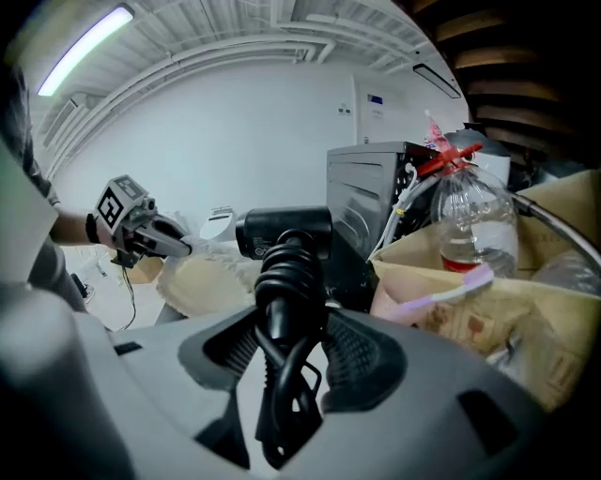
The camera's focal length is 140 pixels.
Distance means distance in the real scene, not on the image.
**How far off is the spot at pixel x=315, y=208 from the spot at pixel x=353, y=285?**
0.2 meters

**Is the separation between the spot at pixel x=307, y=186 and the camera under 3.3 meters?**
Yep

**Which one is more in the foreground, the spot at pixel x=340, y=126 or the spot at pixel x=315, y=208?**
The spot at pixel x=315, y=208

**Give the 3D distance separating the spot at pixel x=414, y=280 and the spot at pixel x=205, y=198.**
2.3 meters

